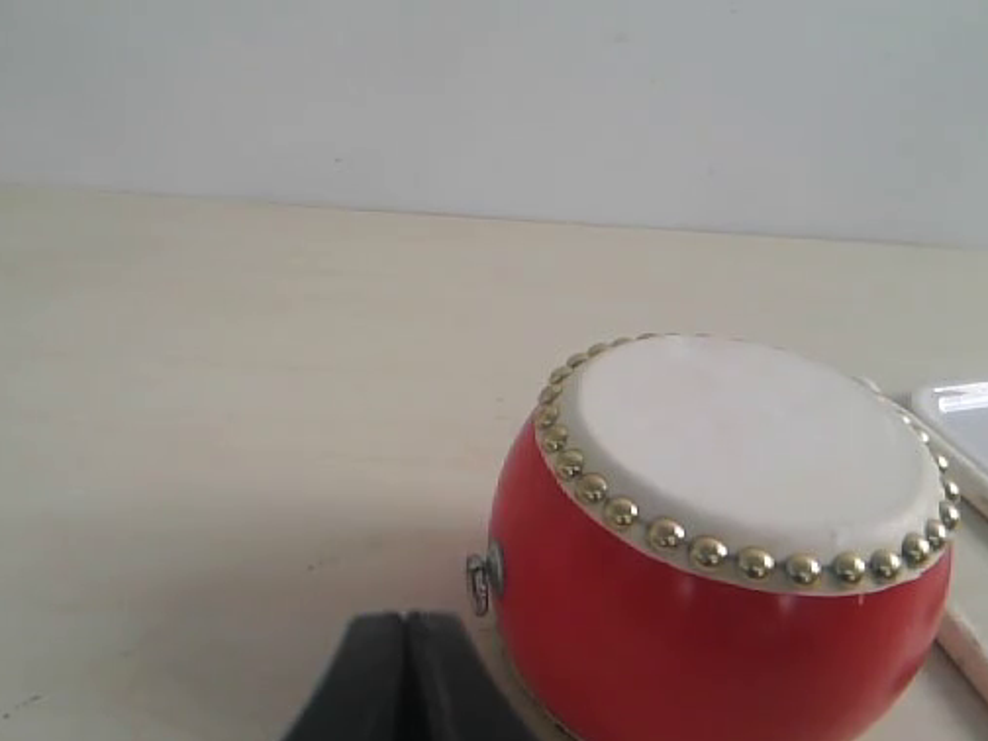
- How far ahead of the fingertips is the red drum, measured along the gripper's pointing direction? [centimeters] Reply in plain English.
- Around 10.7 cm to go.
